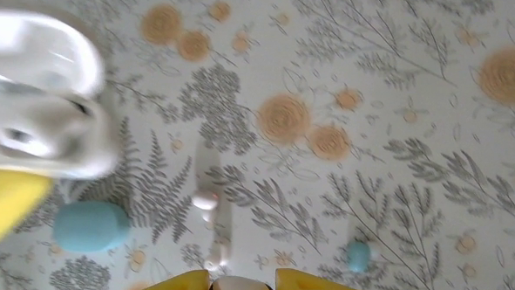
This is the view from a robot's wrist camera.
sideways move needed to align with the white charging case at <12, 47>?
0.055 metres to the left.
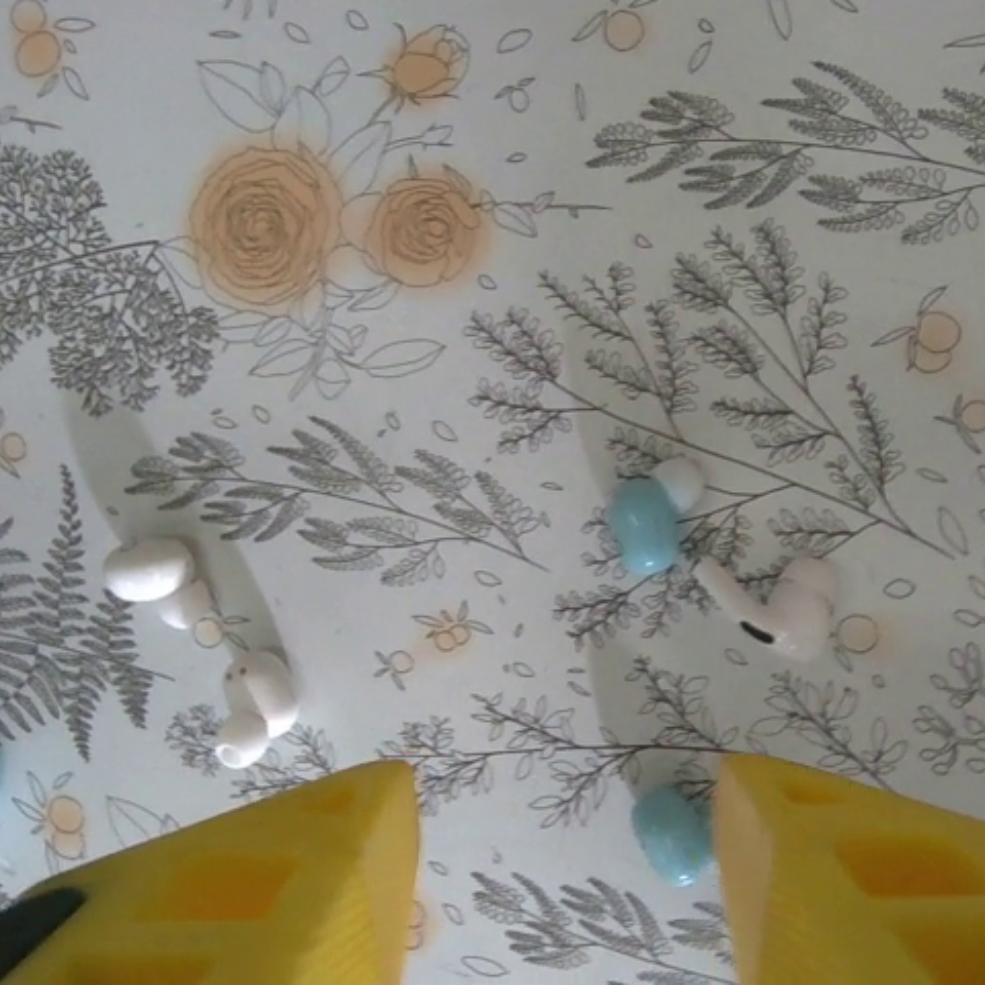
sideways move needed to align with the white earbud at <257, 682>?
0.073 metres to the left.
